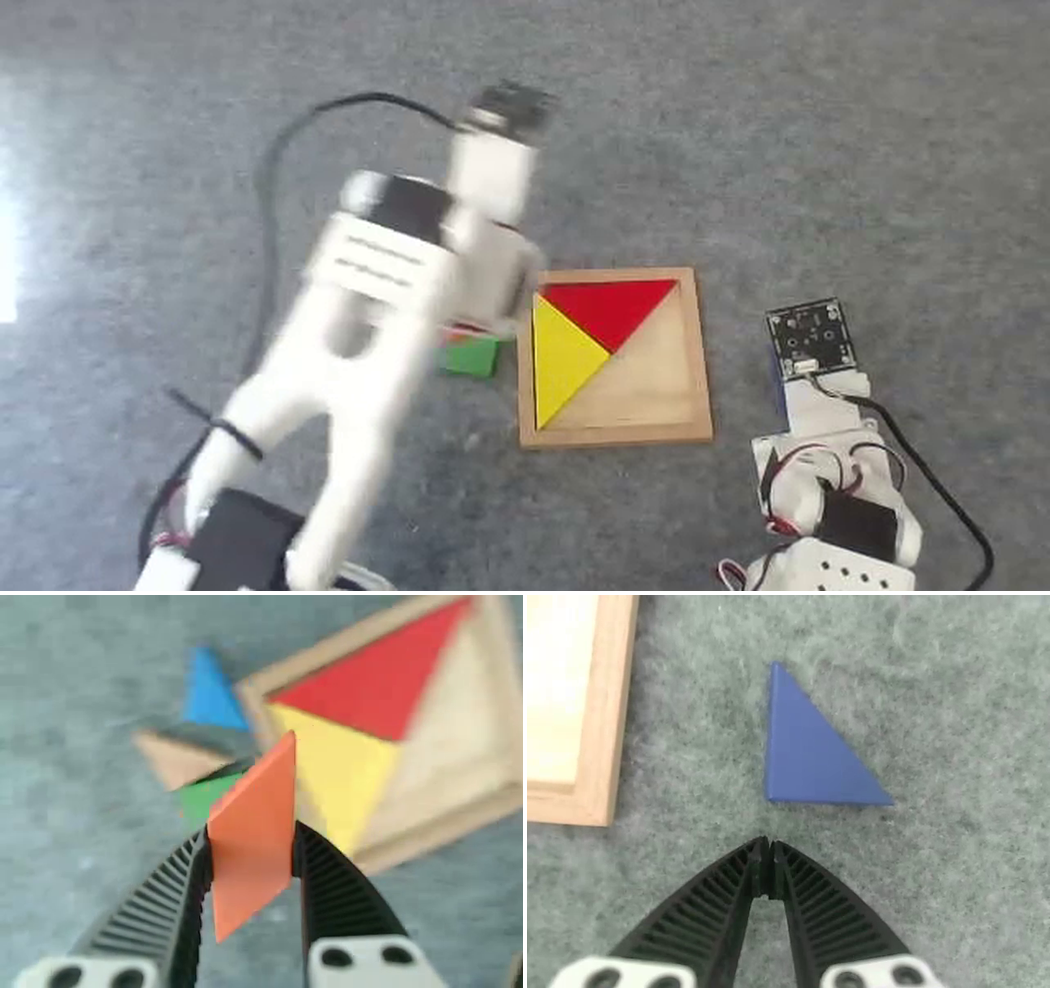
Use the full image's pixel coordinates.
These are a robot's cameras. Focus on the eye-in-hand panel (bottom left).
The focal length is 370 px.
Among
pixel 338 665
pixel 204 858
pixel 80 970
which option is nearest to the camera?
pixel 80 970

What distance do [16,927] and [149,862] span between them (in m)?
0.09

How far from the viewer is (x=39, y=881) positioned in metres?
0.20

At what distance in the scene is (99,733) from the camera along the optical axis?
17.9 centimetres

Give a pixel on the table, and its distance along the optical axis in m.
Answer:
(66,718), 0.177 m

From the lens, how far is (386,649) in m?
0.16

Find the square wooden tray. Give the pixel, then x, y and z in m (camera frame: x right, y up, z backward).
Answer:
(442,829), at (0.094, -0.021, -0.186)

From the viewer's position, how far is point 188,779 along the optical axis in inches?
7.22

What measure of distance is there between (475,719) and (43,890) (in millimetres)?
239

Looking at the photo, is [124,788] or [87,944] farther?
[124,788]

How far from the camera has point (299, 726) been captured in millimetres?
171

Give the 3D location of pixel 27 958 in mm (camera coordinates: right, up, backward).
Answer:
(-138, -104, -226)

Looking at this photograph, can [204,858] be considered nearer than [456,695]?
Yes

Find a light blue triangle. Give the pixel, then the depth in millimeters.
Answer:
(209, 695), 170 millimeters

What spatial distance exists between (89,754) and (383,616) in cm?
15.0

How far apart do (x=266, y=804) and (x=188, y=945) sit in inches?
1.83

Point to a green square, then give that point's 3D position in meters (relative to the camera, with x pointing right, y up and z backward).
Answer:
(201, 800), at (-0.026, -0.006, -0.182)

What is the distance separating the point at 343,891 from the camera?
0.10 meters

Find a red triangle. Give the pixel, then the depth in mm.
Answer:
(383, 681), 166 mm

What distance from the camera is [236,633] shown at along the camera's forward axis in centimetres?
17.0

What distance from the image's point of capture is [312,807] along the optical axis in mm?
185

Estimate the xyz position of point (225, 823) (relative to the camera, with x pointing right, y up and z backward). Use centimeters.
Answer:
(-0.9, -1.1, -11.8)

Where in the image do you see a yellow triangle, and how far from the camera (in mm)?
(343, 772), 176 mm
